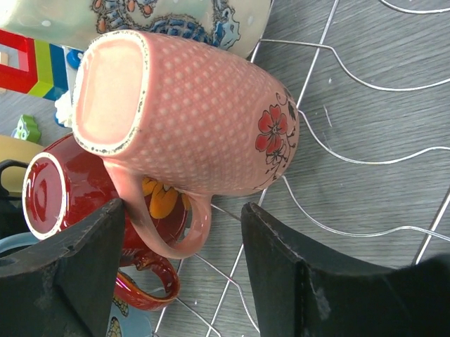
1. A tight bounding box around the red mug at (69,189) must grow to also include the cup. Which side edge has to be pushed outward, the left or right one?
Right.
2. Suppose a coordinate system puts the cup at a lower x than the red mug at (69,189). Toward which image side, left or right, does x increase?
Left.
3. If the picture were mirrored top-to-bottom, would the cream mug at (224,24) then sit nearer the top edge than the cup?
No.
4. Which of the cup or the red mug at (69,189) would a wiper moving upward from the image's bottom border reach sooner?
The red mug.
